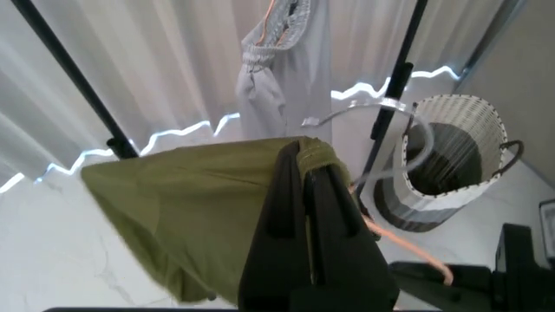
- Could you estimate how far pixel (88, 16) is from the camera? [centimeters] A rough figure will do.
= 103
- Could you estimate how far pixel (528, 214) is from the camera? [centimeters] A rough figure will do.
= 123
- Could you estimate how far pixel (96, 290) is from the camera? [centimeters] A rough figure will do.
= 112
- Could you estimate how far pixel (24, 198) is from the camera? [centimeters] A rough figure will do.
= 136
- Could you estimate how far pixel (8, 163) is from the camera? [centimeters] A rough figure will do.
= 131
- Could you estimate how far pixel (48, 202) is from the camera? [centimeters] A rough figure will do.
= 135
